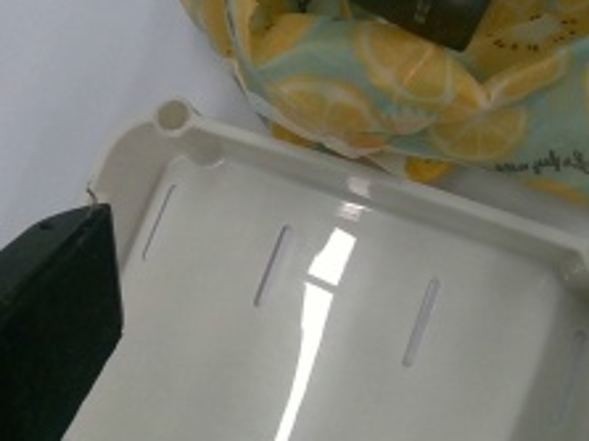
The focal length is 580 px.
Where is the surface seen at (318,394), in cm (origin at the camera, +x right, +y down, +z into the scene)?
(1.0, 7.4, 24.8)

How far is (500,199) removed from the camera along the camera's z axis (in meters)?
0.22

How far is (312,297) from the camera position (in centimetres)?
25.3

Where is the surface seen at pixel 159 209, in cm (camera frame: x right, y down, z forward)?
(-6.6, -0.5, 28.2)

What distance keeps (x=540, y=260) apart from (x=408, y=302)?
0.05m

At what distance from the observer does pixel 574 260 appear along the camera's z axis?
0.20 metres

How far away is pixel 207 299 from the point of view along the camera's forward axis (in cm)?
27.3

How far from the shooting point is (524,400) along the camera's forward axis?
0.21 metres

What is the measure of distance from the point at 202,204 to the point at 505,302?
0.473ft

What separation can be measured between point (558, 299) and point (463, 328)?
0.04m

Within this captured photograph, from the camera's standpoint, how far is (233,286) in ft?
0.88

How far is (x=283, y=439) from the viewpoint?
251 millimetres

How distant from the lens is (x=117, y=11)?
31.9cm

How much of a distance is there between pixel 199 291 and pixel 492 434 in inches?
5.55

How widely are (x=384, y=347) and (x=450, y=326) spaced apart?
0.094 feet

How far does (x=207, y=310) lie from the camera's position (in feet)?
0.89

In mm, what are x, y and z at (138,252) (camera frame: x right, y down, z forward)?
(-77, 16, 288)

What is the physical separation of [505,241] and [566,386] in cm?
5.7
